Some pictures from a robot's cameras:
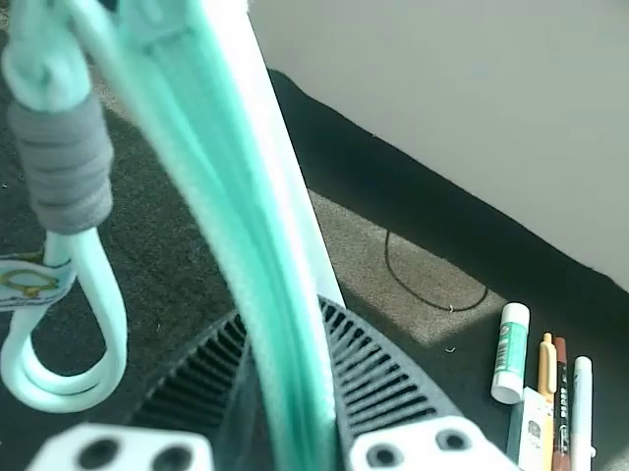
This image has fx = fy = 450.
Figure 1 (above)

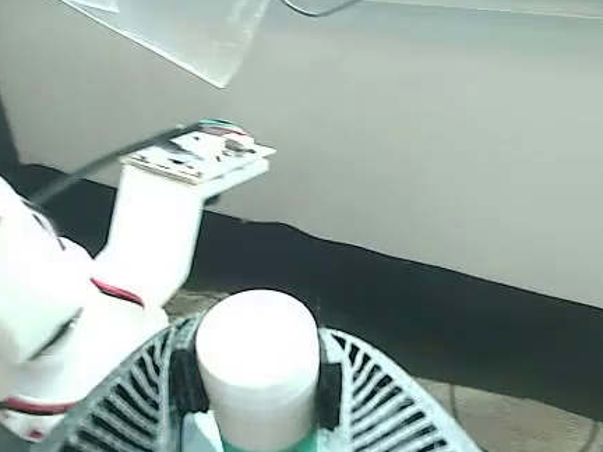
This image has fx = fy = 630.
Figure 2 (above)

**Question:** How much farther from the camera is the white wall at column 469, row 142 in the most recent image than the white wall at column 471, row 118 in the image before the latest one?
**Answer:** 7.9 cm.

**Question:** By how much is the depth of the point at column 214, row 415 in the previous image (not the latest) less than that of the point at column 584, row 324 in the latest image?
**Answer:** 43.7 cm.

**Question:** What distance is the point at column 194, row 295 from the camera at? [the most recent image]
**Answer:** 59.6 cm.

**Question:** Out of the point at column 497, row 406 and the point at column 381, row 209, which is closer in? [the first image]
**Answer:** The point at column 497, row 406.

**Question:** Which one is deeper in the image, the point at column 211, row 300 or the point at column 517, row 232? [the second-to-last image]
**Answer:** The point at column 517, row 232.

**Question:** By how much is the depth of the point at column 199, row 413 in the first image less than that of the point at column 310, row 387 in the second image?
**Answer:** 2.8 cm.

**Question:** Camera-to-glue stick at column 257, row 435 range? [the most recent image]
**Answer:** 11.7 cm.

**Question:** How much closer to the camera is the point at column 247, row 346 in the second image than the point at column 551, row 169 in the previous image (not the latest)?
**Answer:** 30.7 cm.

